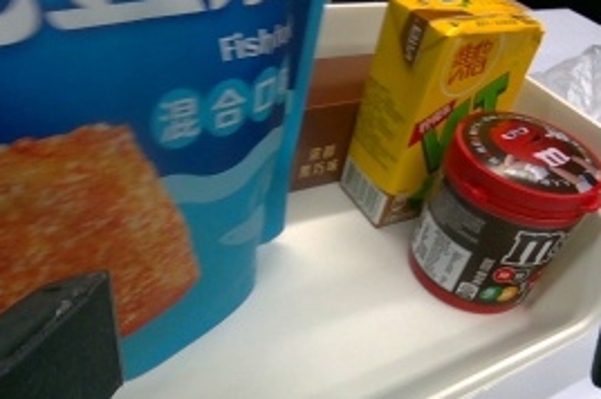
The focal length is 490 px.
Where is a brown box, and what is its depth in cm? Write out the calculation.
Pixel: (339, 72)
Opposite edges: (315, 185), (344, 56)
Apparent span = sqrt((344 - 315)^2 + (185 - 56)^2) = 132 px
True span: about 7.8 cm
Distance = focal length * true span / apparent span = 490 * 7.8 / 132 = 29.0 cm
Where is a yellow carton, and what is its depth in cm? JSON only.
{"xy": [458, 39], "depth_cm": 19.7}
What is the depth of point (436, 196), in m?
0.223
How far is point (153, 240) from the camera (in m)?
0.152
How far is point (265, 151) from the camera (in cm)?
16.8
